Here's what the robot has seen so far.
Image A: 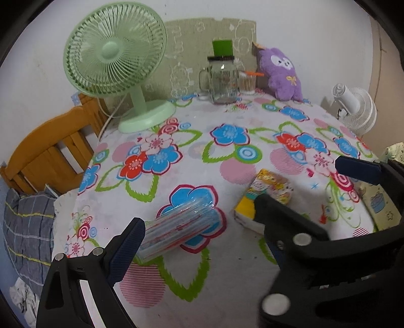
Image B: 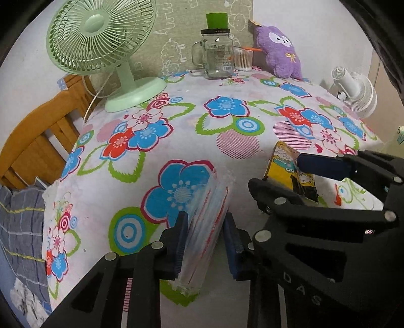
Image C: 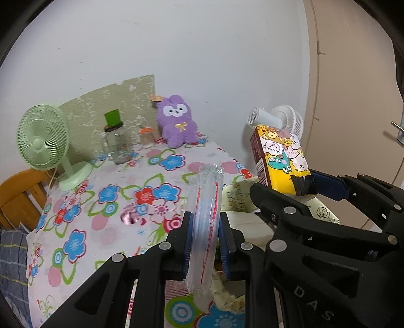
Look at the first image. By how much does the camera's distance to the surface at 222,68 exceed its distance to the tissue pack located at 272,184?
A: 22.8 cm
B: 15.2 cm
B
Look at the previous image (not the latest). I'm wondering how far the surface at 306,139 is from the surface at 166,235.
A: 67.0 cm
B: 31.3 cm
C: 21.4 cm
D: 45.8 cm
C
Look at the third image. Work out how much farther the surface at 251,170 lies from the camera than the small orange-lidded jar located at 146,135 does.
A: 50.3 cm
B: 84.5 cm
A
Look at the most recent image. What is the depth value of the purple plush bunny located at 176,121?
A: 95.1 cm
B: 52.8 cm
B
